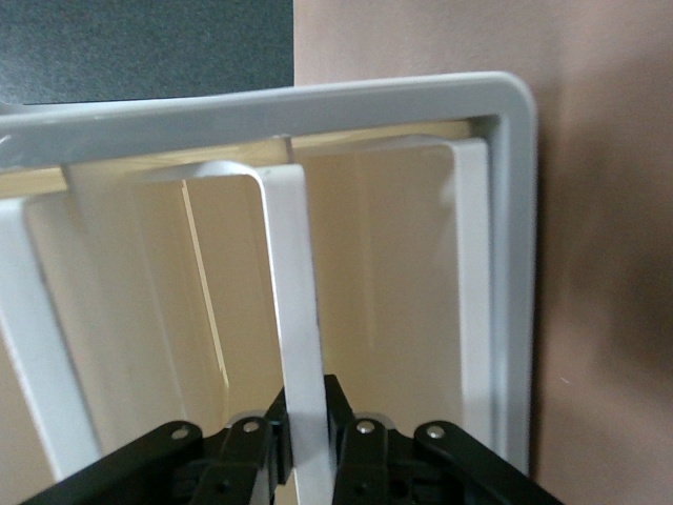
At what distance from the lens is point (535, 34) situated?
140 mm

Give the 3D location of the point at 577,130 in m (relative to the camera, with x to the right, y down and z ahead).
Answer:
(0.076, -0.040, 0.128)

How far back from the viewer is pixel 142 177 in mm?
173

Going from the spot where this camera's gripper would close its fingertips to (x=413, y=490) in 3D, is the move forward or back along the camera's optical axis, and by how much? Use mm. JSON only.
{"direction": "back", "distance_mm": 56}

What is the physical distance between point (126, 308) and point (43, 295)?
55 millimetres

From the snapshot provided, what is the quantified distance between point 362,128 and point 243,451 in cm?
9.5

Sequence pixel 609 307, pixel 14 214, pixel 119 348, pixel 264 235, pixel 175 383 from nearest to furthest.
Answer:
1. pixel 14 214
2. pixel 609 307
3. pixel 119 348
4. pixel 175 383
5. pixel 264 235

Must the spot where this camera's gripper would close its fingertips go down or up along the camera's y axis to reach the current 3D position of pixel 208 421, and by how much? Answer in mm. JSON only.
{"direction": "down", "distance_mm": 55}

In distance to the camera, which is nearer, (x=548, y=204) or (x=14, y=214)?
(x=14, y=214)

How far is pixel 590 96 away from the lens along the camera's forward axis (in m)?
0.123

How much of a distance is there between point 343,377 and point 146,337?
0.667 ft

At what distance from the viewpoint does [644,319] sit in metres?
0.115

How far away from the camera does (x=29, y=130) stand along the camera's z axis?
10.1cm

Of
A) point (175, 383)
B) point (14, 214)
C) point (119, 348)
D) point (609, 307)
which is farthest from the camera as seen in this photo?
point (175, 383)

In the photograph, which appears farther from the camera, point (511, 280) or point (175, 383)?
point (175, 383)

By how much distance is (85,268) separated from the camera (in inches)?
5.09

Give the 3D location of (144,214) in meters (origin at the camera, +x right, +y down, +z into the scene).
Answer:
(-0.100, -0.022, 0.207)

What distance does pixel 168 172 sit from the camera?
150 mm

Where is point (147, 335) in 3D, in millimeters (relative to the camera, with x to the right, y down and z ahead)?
(-88, 36, 186)

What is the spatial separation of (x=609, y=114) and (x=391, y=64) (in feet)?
0.545

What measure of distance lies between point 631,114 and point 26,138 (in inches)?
6.27

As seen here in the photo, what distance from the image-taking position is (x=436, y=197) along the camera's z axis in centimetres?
15.8

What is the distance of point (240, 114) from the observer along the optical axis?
108 mm

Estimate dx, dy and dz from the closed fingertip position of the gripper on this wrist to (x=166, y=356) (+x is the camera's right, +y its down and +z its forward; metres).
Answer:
(-0.080, -0.011, 0.046)

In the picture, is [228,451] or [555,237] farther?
[555,237]

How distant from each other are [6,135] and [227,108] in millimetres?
54

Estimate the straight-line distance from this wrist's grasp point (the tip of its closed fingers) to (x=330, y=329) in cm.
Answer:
17.8
